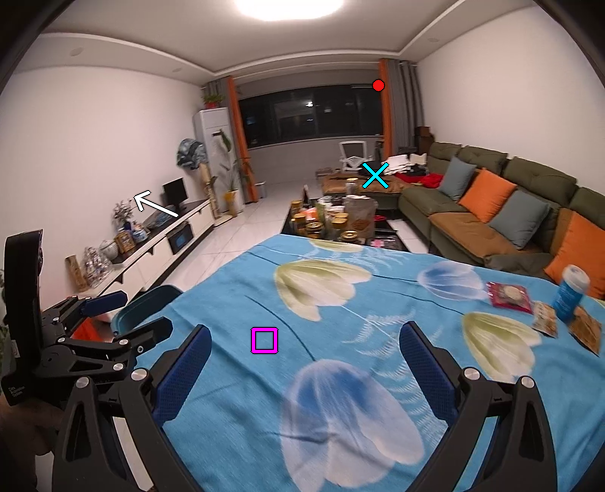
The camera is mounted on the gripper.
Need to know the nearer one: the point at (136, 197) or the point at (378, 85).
The point at (136, 197).

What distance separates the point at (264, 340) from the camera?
0.3 m.

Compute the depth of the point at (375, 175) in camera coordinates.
2.7 m.

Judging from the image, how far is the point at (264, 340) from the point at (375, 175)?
2.9 m.

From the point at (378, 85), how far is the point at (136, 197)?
4.6 m.

